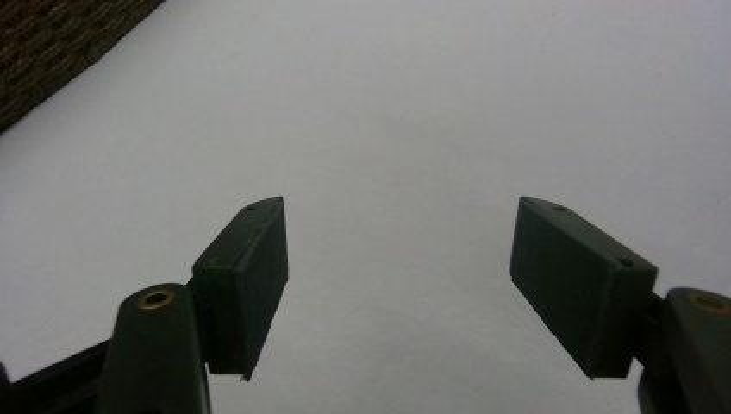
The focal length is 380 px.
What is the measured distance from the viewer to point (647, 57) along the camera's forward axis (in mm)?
221

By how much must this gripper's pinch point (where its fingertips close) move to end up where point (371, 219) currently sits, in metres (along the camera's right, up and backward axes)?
(-0.005, 0.000, -0.084)

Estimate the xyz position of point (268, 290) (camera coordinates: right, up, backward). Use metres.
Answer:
(-0.022, -0.019, -0.085)

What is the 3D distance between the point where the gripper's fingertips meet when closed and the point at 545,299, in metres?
0.045

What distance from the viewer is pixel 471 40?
25.3 centimetres

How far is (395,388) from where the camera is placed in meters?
0.154

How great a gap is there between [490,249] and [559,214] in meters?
0.095

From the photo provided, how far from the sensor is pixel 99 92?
29.4 cm

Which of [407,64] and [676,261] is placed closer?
[676,261]

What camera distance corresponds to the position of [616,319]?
67 mm

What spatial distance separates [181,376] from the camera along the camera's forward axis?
5.1 cm

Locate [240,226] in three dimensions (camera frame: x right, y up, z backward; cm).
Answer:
(-2.8, -0.5, -8.5)

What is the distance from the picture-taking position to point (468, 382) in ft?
0.496

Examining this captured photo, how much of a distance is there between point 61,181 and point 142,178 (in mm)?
62

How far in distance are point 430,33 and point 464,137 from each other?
0.098m

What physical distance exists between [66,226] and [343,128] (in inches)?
7.17

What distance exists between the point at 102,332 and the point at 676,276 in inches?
10.66

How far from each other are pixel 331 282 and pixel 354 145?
0.085 m

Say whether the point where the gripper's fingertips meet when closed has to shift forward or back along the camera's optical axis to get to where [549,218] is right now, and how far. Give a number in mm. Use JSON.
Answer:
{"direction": "back", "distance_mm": 28}

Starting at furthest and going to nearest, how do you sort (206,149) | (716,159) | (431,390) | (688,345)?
(206,149) → (716,159) → (431,390) → (688,345)

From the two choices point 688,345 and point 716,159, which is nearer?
point 688,345

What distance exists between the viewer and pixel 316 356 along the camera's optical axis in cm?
16.6

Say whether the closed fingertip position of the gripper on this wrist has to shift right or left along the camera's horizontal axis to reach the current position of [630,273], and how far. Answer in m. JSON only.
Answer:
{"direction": "right", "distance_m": 0.037}

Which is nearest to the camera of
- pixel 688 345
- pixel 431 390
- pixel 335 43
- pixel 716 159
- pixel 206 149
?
pixel 688 345

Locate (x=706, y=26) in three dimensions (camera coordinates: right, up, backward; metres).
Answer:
(0.206, 0.108, -0.225)

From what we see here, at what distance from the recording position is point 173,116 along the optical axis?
265mm
